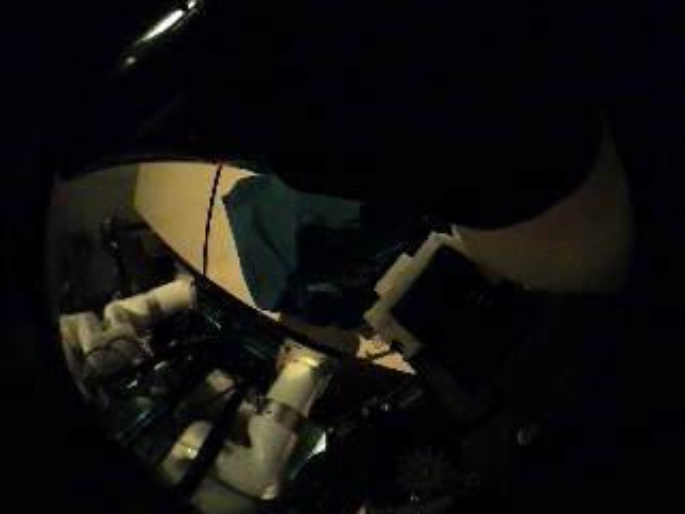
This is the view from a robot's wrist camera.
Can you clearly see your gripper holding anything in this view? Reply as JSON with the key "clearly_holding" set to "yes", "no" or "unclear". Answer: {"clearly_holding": "unclear"}
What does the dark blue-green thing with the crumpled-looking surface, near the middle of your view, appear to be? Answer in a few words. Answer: A piece of cloth
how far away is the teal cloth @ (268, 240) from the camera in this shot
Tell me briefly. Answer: I'd estimate 0.226 m.
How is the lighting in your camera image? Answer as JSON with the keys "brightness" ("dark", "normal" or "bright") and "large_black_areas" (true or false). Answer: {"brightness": "dark", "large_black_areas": true}
